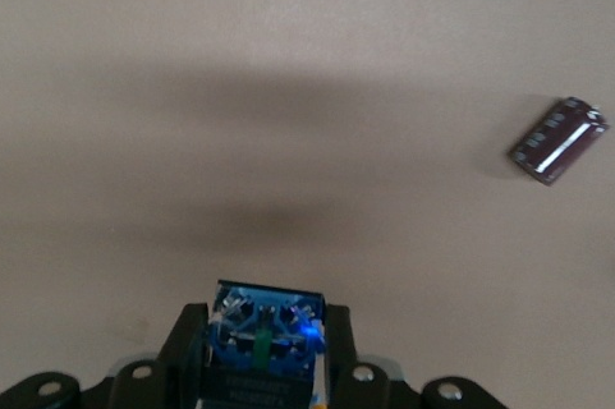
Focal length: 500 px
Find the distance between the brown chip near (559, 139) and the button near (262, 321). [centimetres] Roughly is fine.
23cm
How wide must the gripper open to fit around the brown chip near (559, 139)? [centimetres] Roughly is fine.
3cm
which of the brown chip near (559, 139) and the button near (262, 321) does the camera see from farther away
The brown chip
